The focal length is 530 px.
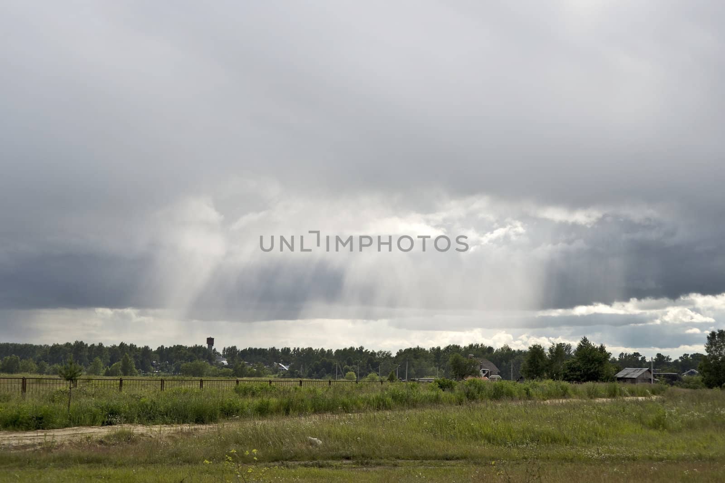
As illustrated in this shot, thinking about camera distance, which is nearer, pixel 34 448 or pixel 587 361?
pixel 34 448

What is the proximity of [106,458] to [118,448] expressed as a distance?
1415mm

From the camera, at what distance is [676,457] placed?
16484 millimetres

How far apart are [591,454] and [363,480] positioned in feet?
25.5

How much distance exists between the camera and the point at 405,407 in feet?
99.3

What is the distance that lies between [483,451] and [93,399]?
19.2 m

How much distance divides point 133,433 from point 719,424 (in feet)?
78.9

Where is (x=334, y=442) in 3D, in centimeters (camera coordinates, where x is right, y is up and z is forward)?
(-91, -654, 1738)

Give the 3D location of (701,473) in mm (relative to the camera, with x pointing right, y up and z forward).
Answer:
(8434, -5788, 13289)

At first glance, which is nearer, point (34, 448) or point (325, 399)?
point (34, 448)

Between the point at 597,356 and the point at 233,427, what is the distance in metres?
57.9

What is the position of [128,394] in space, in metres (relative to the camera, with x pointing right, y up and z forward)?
(-12.88, -8.44, 29.31)

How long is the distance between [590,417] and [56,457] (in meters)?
20.2

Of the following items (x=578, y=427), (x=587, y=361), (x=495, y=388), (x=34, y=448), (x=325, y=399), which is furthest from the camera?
(x=587, y=361)

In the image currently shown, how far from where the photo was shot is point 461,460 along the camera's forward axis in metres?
15.9

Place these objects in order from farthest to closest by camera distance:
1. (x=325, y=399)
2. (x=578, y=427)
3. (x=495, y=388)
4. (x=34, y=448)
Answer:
(x=495, y=388) > (x=325, y=399) > (x=578, y=427) > (x=34, y=448)

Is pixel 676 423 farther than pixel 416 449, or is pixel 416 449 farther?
pixel 676 423

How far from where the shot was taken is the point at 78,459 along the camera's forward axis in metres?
15.1

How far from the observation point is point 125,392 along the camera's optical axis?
3291 cm

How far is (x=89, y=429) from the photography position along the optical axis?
68.6 feet

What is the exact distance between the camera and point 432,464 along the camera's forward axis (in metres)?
15.3

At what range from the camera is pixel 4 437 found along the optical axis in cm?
1841

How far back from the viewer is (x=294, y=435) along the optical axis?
17562mm
